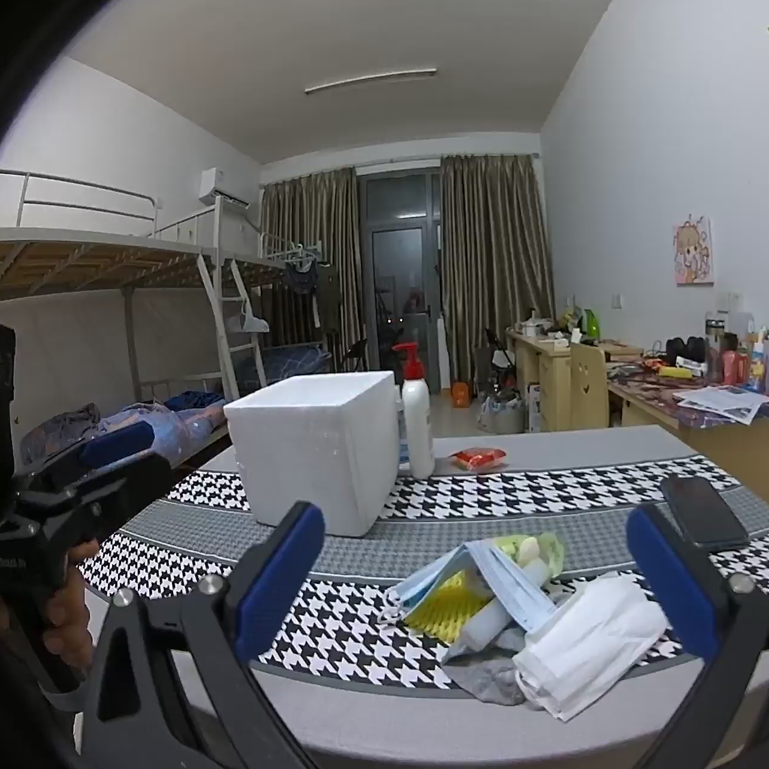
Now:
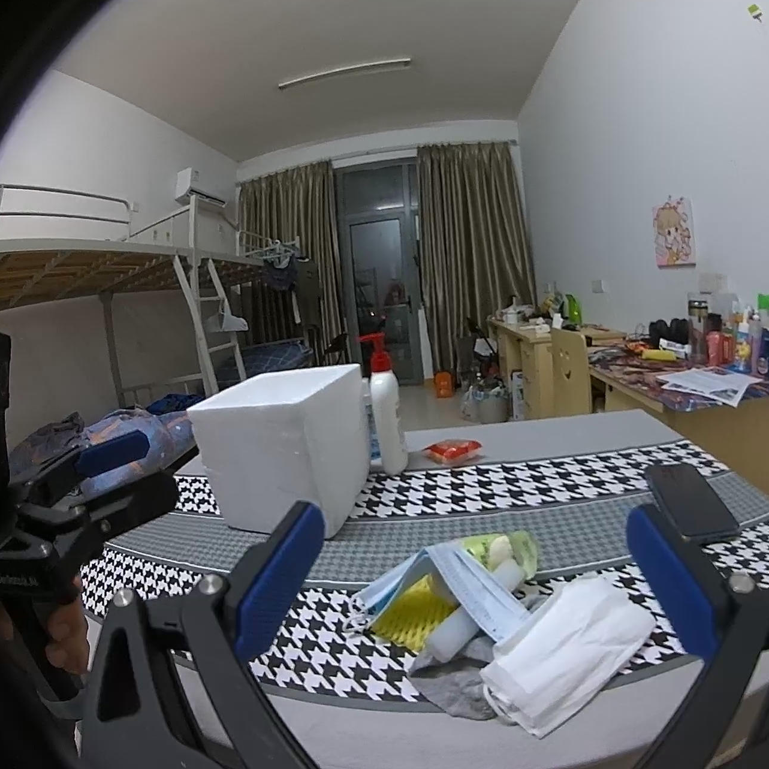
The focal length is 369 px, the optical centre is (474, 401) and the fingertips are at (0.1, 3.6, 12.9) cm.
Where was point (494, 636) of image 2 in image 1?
[526, 626]
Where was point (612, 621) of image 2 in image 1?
[631, 616]
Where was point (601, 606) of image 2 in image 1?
[621, 602]
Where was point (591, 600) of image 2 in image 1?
[612, 597]
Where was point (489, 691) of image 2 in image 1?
[520, 677]
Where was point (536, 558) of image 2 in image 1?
[562, 558]
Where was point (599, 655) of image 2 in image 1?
[619, 646]
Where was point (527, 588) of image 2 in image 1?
[551, 587]
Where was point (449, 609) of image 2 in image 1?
[481, 603]
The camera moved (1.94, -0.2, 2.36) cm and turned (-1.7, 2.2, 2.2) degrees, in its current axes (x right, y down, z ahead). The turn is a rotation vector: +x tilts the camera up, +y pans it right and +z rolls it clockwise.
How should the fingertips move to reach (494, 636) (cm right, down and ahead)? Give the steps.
Match in image 1: (526, 626)
Lens distortion: large, but it has little effect on this depth
With the camera's turn undone = (526, 626) rotated by (1.7, -2.2, -2.2) degrees = (519, 608)
Parallax in y = 608 − 636 = -28 px
Pixels from centre = 608 − 401 = 207 px
Depth = (focal length × move down − pixels from centre × move ahead) / parallax = (369 × (-0.2) − 207 × 2.36) / (-28) = (-73.8 − 488.52) / (-28) = -562.32 / (-28) = 20.1 cm
Right of the camera ≈ 1.3 cm
Down from the camera ≈ 15.1 cm
From the fingertips = (right, down, depth) − fingertips = (1.3, 15.1, 20.1) − (0.1, 3.6, 12.9) = (1.2, 11.5, 7.2) cm
If I closed now, would that point be between the fingertips? no
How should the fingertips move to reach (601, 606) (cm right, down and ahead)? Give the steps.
Match in image 1: (621, 602)
Lens distortion: too large to triangulate
Depth by eye ≈ 21.6 cm
Right of the camera ≈ 8.8 cm
Down from the camera ≈ 14.3 cm
From the fingertips = (right, down, depth) − fingertips = (8.8, 14.3, 21.6) − (0.1, 3.6, 12.9) = (8.7, 10.7, 8.7) cm
If I closed now, would that point be between the fingertips? no
